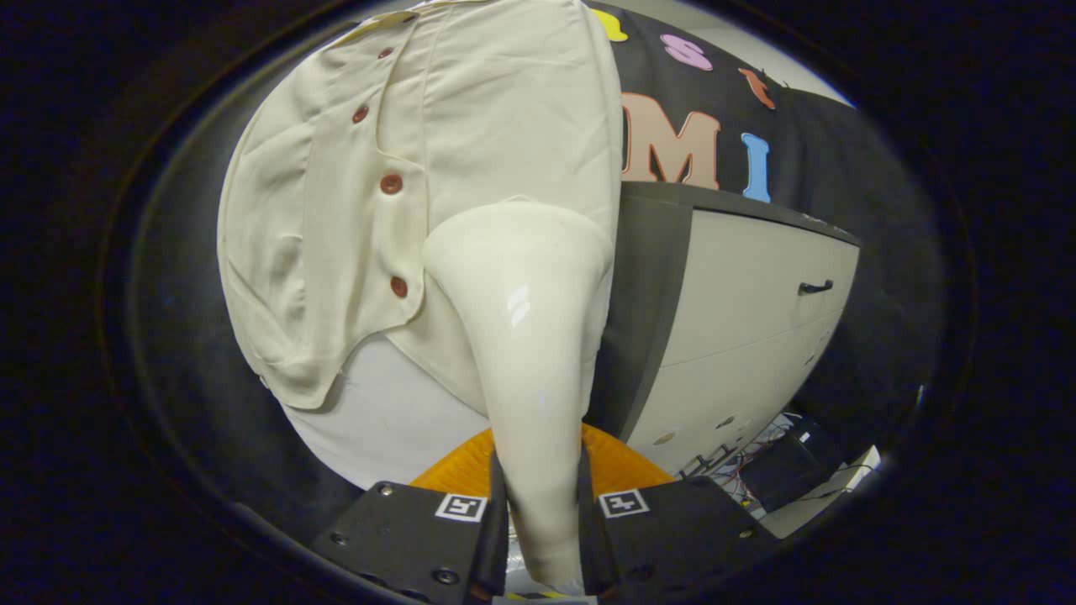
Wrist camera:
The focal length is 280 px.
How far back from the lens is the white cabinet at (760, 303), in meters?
0.216 metres
